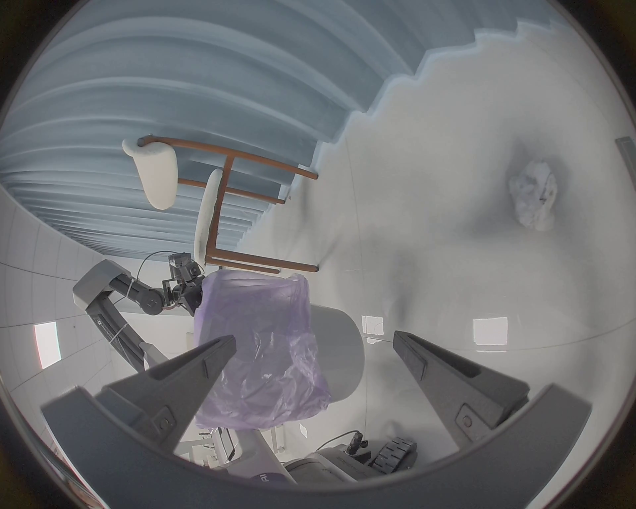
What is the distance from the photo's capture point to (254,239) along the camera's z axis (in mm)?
1491

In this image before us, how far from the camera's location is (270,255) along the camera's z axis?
45.11 inches

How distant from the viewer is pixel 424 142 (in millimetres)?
354

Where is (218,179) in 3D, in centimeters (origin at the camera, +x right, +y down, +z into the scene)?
(-33.0, -25.2, 49.6)

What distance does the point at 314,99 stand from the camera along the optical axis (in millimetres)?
496

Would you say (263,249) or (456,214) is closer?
(456,214)

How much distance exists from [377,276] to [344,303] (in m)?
0.160

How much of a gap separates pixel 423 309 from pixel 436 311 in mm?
30

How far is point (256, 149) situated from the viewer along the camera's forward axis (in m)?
0.643

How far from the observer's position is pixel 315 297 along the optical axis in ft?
2.257

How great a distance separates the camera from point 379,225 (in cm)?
46.6

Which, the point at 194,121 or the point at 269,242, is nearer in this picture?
the point at 194,121

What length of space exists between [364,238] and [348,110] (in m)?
0.539

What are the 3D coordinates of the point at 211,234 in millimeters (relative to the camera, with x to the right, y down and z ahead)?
(-346, -65, 502)

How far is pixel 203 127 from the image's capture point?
0.479m

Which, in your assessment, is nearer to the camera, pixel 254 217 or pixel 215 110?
pixel 215 110

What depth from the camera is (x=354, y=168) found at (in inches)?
22.07

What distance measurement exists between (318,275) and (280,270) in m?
0.370

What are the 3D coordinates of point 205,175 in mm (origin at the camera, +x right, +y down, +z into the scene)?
(-596, -423, 762)

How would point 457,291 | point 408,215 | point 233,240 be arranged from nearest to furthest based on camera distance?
point 457,291
point 408,215
point 233,240

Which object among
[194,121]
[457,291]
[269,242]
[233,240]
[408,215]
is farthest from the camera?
[233,240]

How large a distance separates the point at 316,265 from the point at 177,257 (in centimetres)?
49.9

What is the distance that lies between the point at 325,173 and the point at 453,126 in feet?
1.677
